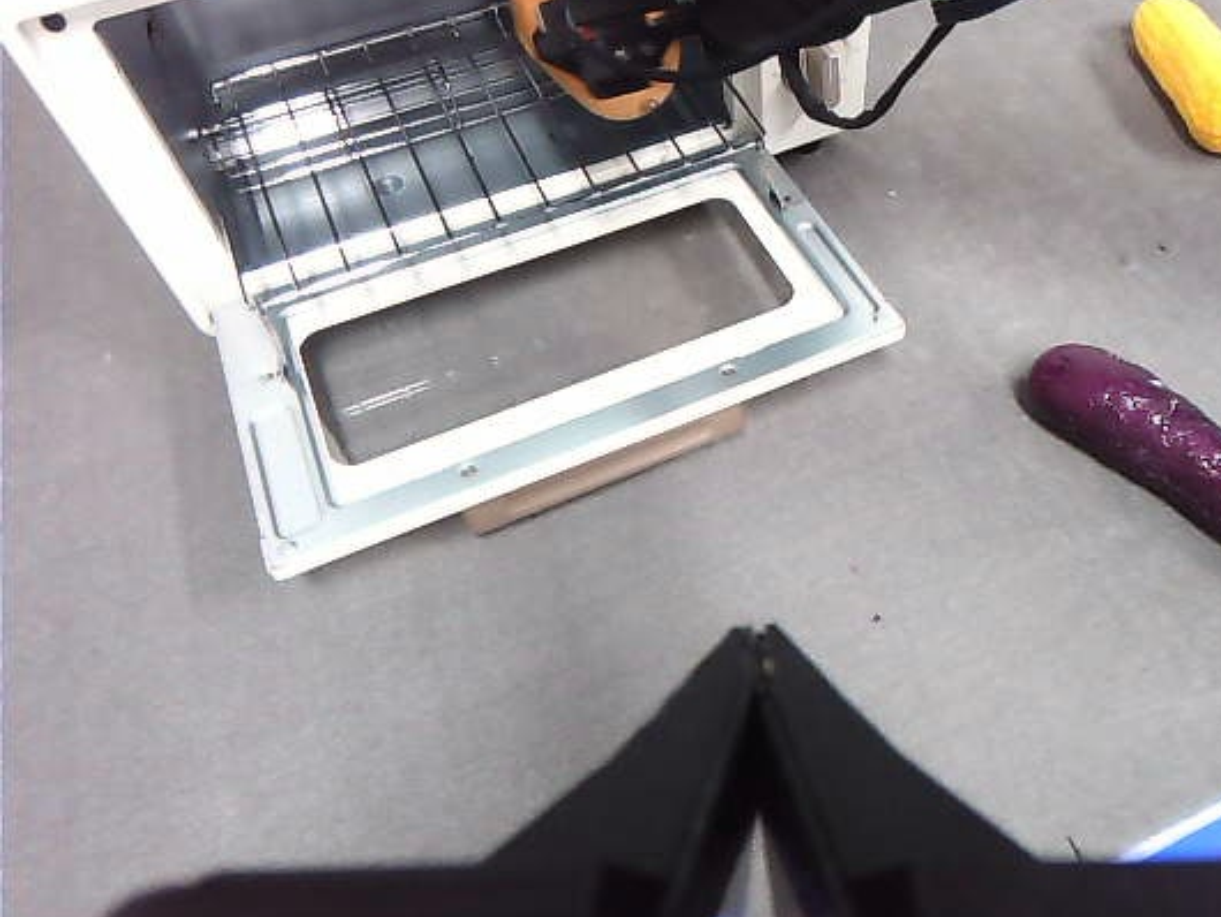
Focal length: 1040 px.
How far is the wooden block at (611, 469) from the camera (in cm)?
48.7
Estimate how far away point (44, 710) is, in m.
0.434
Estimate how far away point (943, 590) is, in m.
0.456
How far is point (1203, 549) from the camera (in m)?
0.463
